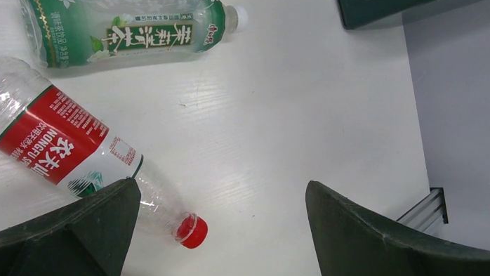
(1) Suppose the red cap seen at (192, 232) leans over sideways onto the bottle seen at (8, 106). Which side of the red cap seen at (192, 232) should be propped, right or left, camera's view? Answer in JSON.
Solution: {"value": "left"}
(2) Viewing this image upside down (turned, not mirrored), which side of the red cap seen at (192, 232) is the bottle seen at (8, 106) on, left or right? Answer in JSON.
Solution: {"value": "right"}
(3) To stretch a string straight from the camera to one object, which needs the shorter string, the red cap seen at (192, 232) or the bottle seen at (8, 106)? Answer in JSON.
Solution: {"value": "the bottle"}
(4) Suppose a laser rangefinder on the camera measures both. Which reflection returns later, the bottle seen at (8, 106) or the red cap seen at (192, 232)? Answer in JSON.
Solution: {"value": "the red cap"}
